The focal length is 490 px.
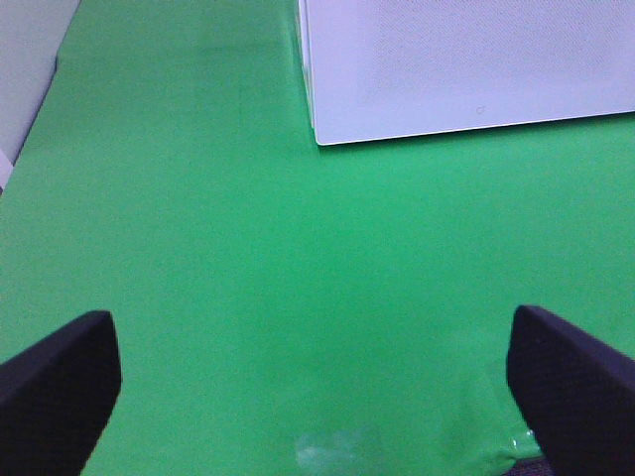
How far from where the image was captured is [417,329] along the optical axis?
0.40 metres

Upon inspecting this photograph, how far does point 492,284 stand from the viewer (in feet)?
1.41

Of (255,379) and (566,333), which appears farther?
(255,379)

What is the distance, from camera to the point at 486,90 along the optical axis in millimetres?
525

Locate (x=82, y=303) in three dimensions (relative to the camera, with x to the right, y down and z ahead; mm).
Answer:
(-208, 78, 442)

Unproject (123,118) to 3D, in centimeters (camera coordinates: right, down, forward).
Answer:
(-24.8, -12.6, 63.6)

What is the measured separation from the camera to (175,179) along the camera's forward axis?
1.801 feet

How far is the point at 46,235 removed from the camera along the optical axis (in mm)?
503

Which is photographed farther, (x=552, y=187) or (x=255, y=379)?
(x=552, y=187)

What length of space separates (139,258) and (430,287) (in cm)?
27.5

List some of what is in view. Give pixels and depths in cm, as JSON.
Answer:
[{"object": "microwave", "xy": [466, 59], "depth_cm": 49.5}]

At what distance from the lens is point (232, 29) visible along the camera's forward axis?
0.78 meters

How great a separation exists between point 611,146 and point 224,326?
451 mm

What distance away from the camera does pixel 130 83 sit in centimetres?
69.0

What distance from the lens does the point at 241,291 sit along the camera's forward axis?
0.44 m

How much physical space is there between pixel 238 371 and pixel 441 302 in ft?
0.58

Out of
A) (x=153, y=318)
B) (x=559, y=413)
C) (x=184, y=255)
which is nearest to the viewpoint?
(x=559, y=413)

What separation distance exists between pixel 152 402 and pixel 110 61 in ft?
1.79
